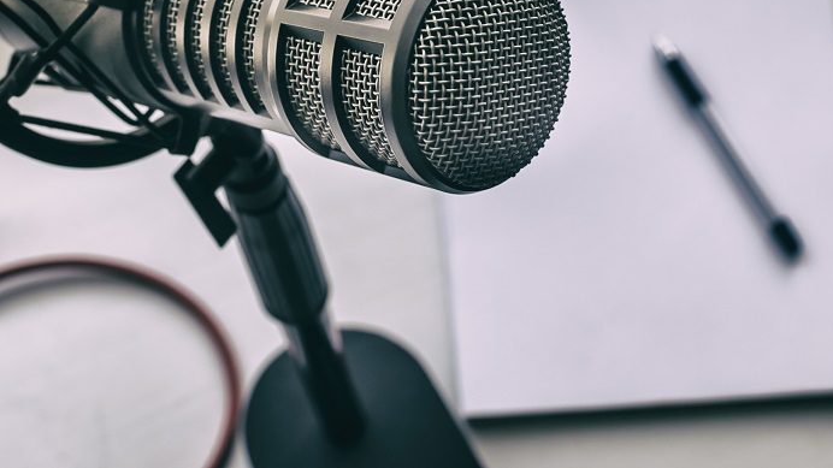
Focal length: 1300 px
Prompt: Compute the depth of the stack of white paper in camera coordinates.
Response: About 61.1 cm.

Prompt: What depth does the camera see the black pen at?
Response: About 61.3 cm.

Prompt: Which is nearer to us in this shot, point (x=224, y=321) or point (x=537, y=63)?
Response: Point (x=537, y=63).

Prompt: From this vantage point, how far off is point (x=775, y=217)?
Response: About 59.2 cm.

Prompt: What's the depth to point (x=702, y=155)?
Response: About 61.8 cm.

